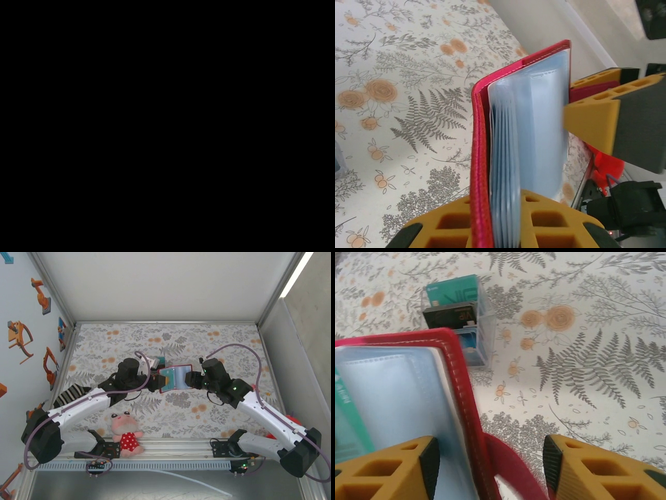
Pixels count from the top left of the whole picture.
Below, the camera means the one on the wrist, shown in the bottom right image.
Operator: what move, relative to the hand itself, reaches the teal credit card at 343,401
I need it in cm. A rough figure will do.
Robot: 8 cm left, 0 cm up and 3 cm forward
